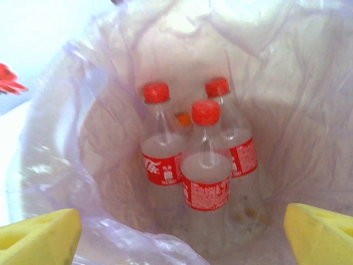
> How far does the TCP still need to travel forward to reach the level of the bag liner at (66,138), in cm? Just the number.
6.2
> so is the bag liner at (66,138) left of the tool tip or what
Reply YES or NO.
YES
